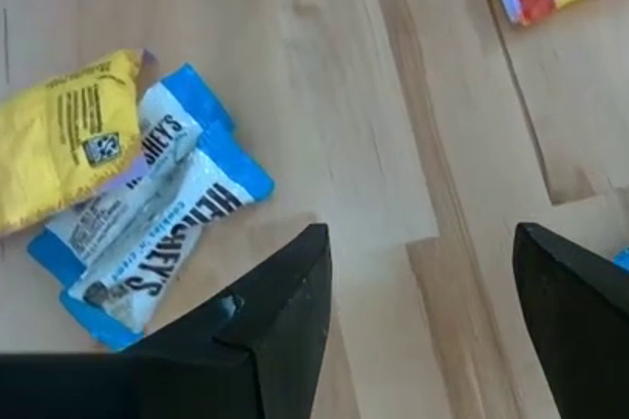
(1) lateral offset of the yellow packet at (48, 149) from the gripper fingers in cm?
Solution: 13.0 cm left, roughly.
(2) From the tips of the fingers, how far forward along the approach axis is the yellow packet at (48, 149) in cm?
Solution: I'd say 7.0 cm.
